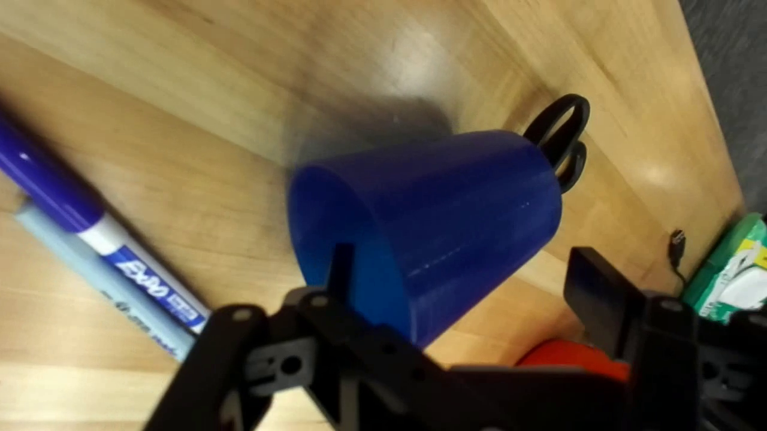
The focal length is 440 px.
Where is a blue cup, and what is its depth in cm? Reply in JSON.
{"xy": [467, 204], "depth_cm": 15.3}
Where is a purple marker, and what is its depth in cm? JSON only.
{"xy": [150, 278], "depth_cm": 15.8}
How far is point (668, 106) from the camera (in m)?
0.318
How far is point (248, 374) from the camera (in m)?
0.099
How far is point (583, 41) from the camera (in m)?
0.240
